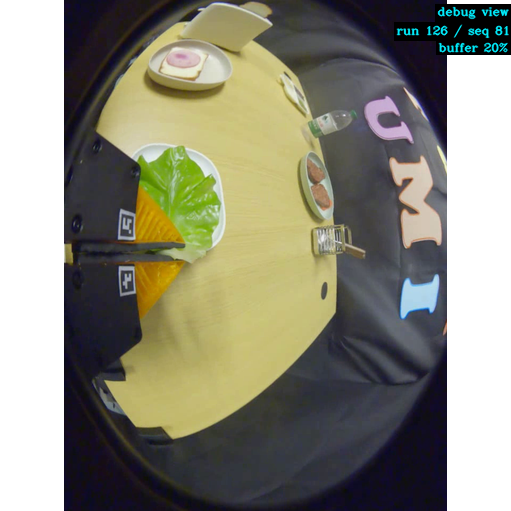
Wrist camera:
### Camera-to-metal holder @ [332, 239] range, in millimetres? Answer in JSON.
{"answer_mm": 444}

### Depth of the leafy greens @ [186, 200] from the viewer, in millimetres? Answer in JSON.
{"answer_mm": 163}

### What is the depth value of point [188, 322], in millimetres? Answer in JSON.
{"answer_mm": 209}

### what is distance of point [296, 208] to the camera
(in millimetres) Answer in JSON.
{"answer_mm": 417}

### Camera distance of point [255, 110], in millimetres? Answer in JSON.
{"answer_mm": 307}

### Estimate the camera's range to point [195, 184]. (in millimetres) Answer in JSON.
{"answer_mm": 171}

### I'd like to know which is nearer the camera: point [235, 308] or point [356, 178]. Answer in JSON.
{"answer": "point [235, 308]"}

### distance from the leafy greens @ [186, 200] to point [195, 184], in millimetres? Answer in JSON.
{"answer_mm": 24}

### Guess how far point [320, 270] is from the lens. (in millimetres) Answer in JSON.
{"answer_mm": 522}

